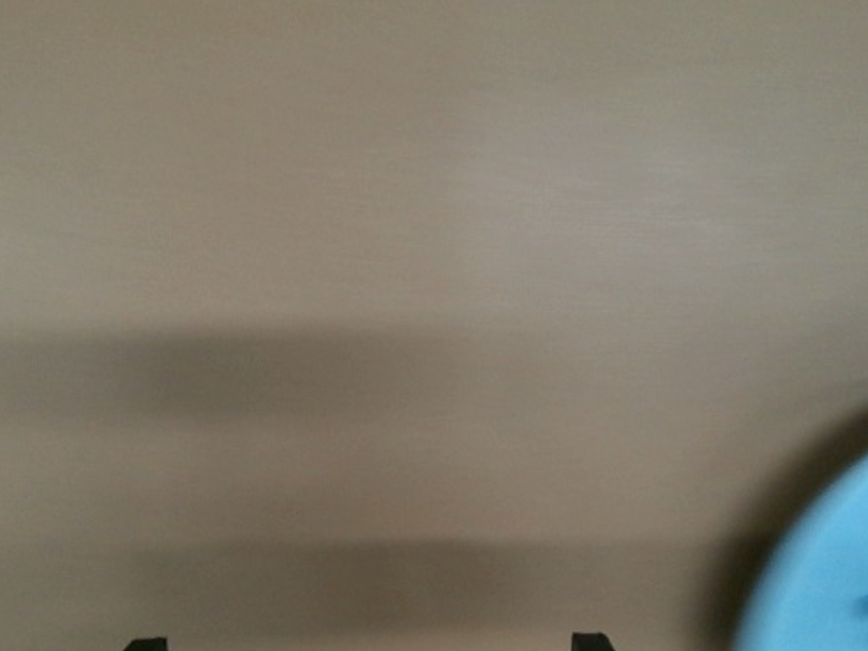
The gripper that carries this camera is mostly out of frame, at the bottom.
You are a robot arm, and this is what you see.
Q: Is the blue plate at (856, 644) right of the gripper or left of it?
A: right
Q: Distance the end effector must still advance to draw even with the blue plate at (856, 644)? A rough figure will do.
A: 6 cm
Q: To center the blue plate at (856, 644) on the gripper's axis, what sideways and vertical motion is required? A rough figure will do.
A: right by 16 cm, down by 3 cm
